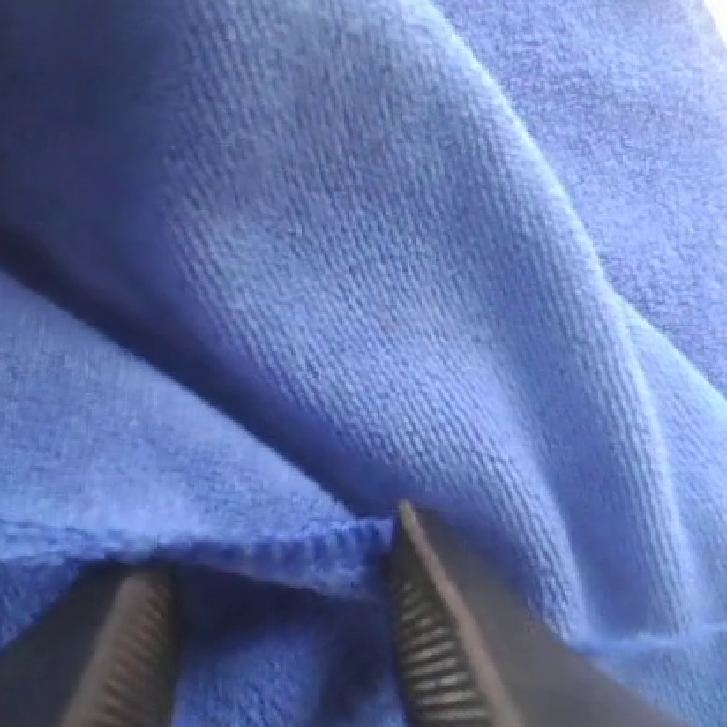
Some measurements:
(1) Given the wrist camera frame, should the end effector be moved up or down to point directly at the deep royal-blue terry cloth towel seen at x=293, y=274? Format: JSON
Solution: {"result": "up"}
